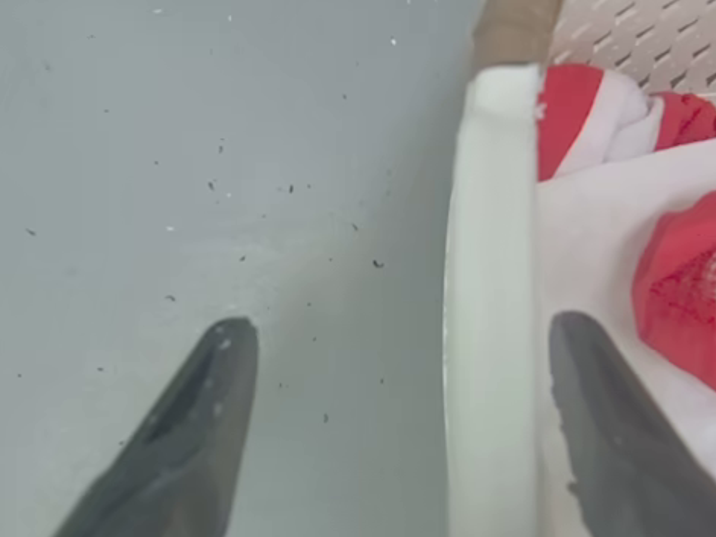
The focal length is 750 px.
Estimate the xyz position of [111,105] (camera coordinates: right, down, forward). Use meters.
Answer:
(-0.086, -0.057, 0.270)

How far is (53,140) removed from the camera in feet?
0.869

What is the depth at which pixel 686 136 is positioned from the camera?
217 mm

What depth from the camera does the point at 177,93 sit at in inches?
10.64

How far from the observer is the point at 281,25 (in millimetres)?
274

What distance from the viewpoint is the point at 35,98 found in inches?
10.62

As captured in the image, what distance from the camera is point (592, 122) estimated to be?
0.216m

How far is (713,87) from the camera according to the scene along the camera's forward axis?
0.236m

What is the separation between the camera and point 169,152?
26.3 cm

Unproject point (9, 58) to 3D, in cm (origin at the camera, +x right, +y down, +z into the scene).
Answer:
(-12.3, -7.4, 27.4)

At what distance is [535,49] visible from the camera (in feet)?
0.392
